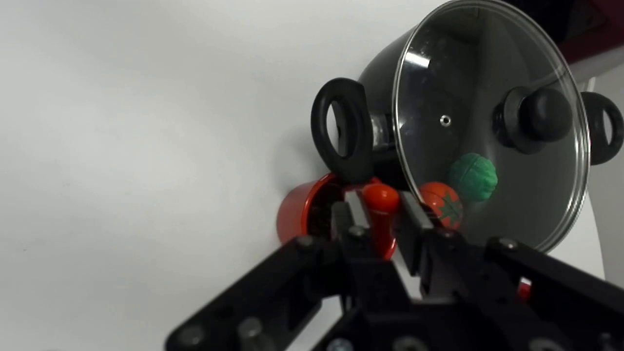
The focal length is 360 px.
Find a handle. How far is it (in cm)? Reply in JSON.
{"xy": [341, 94], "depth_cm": 26.5}
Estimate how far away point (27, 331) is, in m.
0.267
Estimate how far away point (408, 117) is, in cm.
30.0
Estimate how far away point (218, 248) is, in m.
0.327
